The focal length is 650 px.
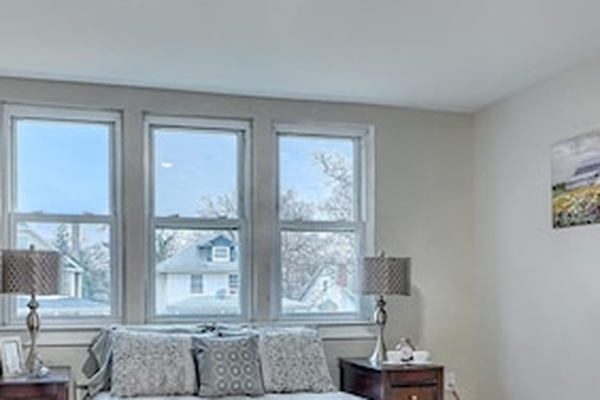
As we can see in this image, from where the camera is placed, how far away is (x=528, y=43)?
3.84 metres

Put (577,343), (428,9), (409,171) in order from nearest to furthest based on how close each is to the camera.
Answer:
(428,9) → (577,343) → (409,171)

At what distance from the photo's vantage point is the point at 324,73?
4150 millimetres

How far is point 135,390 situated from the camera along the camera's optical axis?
3.29 m

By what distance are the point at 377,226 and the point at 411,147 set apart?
65 cm

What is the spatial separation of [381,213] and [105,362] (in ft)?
7.37

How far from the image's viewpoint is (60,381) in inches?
129

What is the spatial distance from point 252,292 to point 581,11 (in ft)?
8.08

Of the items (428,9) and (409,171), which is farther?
(409,171)

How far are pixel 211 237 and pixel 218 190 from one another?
33cm

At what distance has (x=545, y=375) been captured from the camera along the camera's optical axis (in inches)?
166

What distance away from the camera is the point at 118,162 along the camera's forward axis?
4252mm

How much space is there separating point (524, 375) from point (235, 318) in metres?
1.98

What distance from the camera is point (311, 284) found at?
463 centimetres

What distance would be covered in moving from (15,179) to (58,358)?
1.19m

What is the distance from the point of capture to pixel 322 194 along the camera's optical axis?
4.76 m

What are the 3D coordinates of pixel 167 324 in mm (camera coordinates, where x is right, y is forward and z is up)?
(-890, 4166, -833)

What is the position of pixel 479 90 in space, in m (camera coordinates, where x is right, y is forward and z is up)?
(1.18, 4.64, 0.70)

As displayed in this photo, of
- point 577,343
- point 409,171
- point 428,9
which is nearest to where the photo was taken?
point 428,9

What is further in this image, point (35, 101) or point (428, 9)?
point (35, 101)

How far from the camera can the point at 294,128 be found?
15.4 feet

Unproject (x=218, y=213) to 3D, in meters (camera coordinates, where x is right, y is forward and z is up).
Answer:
(-0.58, 4.46, -0.11)

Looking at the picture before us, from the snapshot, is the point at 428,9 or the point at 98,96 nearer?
the point at 428,9
